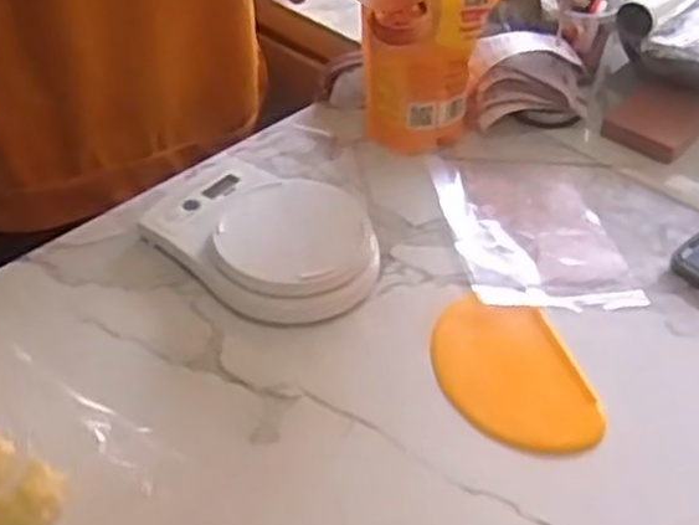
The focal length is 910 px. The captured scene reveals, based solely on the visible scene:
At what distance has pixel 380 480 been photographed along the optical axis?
0.610m

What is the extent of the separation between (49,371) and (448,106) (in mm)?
428

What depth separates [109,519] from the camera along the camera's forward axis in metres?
0.577

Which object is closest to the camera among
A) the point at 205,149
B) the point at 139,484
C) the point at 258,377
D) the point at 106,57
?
the point at 139,484

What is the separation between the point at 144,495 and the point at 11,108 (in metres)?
0.434

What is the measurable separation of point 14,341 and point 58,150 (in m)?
0.275

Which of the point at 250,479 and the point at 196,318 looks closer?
the point at 250,479

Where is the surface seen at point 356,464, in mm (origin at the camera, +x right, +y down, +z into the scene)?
(5, 132, 619)

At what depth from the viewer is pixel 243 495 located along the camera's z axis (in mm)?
599

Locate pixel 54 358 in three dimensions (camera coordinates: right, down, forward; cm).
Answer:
(-21.1, 6.7, 65.5)

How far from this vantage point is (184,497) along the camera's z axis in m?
0.594

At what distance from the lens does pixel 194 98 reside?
93.7 centimetres

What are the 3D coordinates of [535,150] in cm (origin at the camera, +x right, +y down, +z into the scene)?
(18.4, -11.1, 89.5)

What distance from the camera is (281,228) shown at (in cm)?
72.3

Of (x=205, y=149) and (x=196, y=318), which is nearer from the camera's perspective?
(x=196, y=318)

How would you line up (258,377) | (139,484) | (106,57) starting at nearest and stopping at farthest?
1. (139,484)
2. (258,377)
3. (106,57)

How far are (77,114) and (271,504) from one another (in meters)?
0.452

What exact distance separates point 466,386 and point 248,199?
0.232 meters

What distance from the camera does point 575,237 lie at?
0.789 meters

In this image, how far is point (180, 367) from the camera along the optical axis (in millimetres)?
671

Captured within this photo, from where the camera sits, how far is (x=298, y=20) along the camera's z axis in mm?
1072

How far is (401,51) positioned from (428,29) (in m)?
0.033

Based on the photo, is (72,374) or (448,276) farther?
(448,276)
